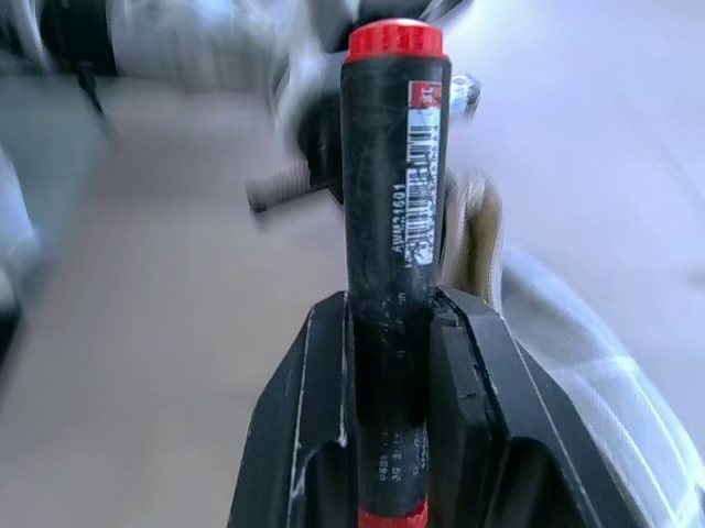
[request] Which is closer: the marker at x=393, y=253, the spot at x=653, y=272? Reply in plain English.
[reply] From the camera's viewpoint, the closer of the marker at x=393, y=253 and the spot at x=653, y=272 is the marker at x=393, y=253.
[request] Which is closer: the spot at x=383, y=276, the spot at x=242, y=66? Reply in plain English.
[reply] From the camera's viewpoint, the closer of the spot at x=383, y=276 and the spot at x=242, y=66 is the spot at x=383, y=276.
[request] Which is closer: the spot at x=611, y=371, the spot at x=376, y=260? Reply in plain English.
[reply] From the camera's viewpoint, the closer of the spot at x=611, y=371 and the spot at x=376, y=260 is the spot at x=376, y=260.
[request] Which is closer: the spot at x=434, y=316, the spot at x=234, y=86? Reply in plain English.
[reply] From the camera's viewpoint, the closer of the spot at x=434, y=316 and the spot at x=234, y=86 is the spot at x=434, y=316.
